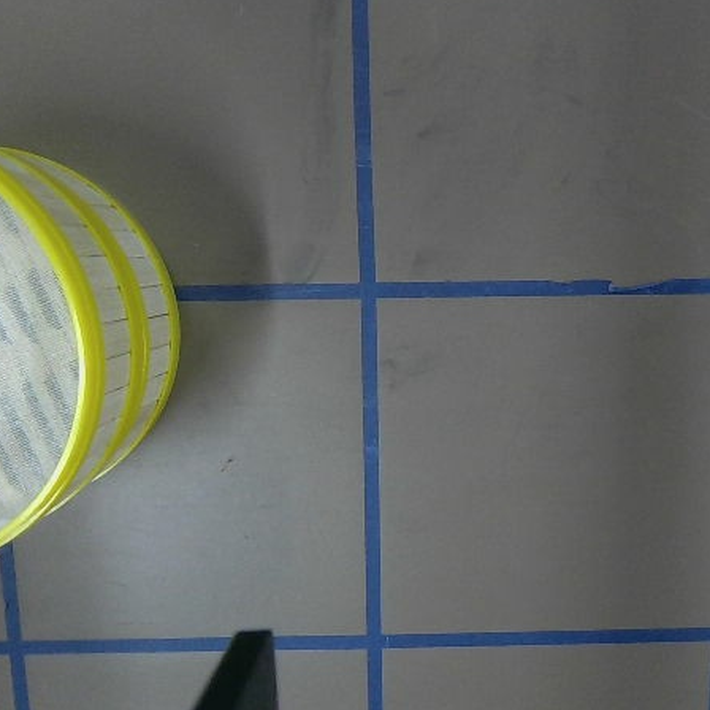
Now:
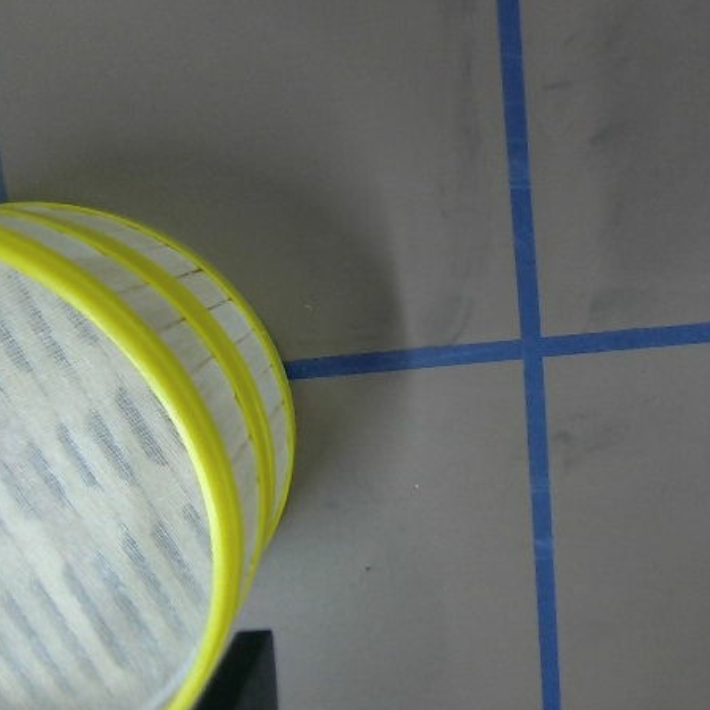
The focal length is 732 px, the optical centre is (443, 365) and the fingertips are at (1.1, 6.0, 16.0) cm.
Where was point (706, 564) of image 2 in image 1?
[498, 476]
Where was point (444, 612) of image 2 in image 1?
[289, 501]
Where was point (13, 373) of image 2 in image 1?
out of view
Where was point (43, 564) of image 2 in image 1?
out of view
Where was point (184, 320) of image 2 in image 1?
[85, 227]
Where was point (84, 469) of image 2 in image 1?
[0, 328]
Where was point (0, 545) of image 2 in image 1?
out of view
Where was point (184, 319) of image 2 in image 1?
[86, 226]
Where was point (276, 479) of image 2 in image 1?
[151, 365]
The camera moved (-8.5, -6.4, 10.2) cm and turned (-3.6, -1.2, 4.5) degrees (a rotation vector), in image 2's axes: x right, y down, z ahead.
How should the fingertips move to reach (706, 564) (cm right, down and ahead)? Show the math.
Same point in image 1: (498, 476)
Lens distortion: small
Corrected for the turn = (498, 476) rotated by (3.6, 1.2, -4.5) degrees = (520, 424)
Parallax in x = 520 - 706 = -186 px
Pixels from centre = 520 - 443 = 77 px
Depth = (focal length · move right - pixels from centre · move ahead) / parallax = (732 · (-8.5) - 77 · 10.2) / (-186) = (-6222 - 785.4) / (-186) = -7007.4 / (-186) = 37.7 cm
Right of the camera = (x - centre x) · depth / focal length = (706 - 443) · 37.7 / 732 = 13.5 cm
Down from the camera = (y - centre y) · depth / focal length = (564 - 365) · 37.7 / 732 = 10.2 cm
From the fingertips = (right, down, depth) - fingertips = (13.5, 10.2, 37.7) - (1.1, 6.0, 16.0) = (12.4, 4.2, 21.7) cm
Between the fingers? no
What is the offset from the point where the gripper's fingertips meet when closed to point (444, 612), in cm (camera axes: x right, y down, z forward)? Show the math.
Same point in image 1: (289, 501)
Lens distortion: small
Corrected for the turn = (289, 501) rotated by (3.6, 1.2, -4.5) degrees = (316, 464)
Parallax in y = 464 - 612 = -148 px
Pixels from centre = 464 - 365 = 99 px
Depth = (focal length · move down - pixels from centre · move ahead) / parallax = (732 · (-6.4) - 99 · 10.2) / (-148) = (-4684.8 - 1009.8) / (-148) = -5694.6 / (-148) = 38.5 cm
Right of the camera = (x - centre x) · depth / focal length = (444 - 443) · 38.5 / 732 = 0.1 cm
Down from the camera = (y - centre y) · depth / focal length = (612 - 365) · 38.5 / 732 = 13.0 cm
From the fingertips = (right, down, depth) - fingertips = (0.1, 13.0, 38.5) - (1.1, 6.0, 16.0) = (-1.0, 7.0, 22.5) cm
Between the fingers? no
